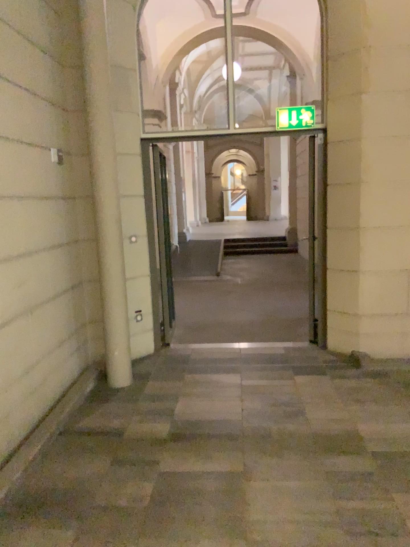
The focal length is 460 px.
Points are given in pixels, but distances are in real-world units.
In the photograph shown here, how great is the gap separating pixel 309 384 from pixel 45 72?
3.26 meters

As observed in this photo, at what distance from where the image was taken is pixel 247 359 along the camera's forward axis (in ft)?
14.4

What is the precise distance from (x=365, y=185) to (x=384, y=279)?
0.88 meters

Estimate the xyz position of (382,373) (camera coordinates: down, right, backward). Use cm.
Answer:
(90, 151, -387)

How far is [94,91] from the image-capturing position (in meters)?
3.64

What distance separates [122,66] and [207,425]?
282 centimetres

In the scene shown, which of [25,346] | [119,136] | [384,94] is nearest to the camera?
[25,346]

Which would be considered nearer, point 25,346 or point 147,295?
point 25,346

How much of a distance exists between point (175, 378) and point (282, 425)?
1193mm

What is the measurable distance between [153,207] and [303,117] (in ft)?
5.64

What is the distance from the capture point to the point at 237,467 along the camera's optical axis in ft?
8.68

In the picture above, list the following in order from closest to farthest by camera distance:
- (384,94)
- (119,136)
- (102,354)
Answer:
(119,136)
(384,94)
(102,354)

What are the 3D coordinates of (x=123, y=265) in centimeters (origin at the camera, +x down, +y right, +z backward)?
(-2, -69, -391)

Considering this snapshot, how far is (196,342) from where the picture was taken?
4938mm

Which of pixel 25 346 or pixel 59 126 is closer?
pixel 25 346

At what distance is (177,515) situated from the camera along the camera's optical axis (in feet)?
7.43

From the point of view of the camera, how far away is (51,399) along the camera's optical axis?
348 cm

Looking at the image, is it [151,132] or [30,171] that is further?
[151,132]

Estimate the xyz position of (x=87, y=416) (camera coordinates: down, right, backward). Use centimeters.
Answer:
(109, -85, -333)

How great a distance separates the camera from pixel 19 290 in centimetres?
308

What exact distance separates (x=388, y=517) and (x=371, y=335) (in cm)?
230

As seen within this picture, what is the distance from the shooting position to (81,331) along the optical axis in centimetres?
413

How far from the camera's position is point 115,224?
12.2 feet
